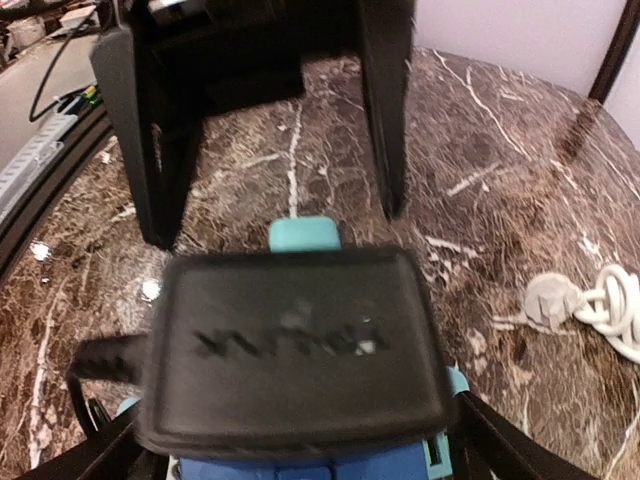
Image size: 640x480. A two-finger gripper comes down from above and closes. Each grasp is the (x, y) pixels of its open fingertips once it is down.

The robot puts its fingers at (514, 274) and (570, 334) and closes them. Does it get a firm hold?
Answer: Yes

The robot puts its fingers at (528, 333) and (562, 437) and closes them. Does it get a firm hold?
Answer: No

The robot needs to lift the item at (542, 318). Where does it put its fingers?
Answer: [[511, 271], [565, 351]]

